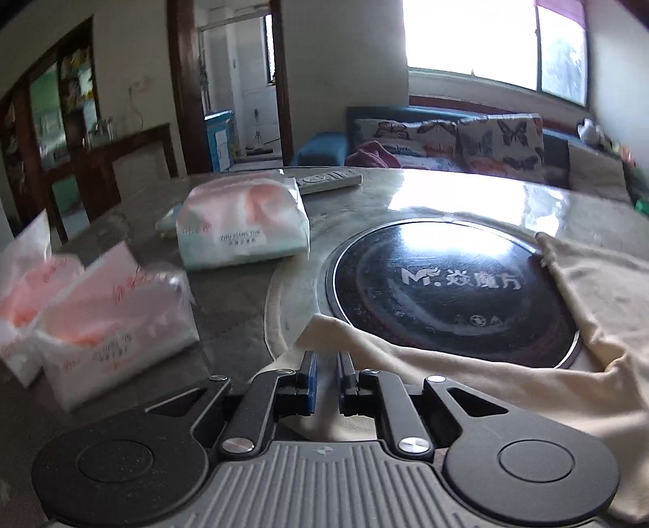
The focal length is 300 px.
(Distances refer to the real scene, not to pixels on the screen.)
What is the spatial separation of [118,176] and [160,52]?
110.6 centimetres

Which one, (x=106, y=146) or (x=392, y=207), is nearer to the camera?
(x=392, y=207)

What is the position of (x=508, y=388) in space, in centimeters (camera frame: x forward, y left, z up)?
(14.7, -10.9, -6.1)

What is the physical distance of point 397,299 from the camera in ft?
0.745

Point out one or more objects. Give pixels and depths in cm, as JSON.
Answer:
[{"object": "remote", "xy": [328, 179], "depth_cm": 41.5}, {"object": "black round cooktop", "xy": [446, 284], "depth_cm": 23.9}]

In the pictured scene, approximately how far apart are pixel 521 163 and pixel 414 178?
1542 millimetres

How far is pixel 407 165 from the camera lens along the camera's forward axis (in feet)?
4.544

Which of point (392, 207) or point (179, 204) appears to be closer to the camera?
point (392, 207)

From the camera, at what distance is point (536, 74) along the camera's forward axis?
5.694 ft

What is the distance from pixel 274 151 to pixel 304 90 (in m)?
2.166

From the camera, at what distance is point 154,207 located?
0.445 metres

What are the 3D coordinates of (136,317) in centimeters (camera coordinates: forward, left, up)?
(15.8, 11.6, -1.9)

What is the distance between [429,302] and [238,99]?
14.148 feet

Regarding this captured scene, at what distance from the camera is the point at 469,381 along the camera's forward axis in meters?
0.156

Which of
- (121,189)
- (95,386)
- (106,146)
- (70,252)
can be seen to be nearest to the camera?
(95,386)

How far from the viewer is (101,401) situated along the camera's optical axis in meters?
0.150

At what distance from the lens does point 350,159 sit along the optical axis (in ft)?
4.651

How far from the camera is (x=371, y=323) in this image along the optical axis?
208mm
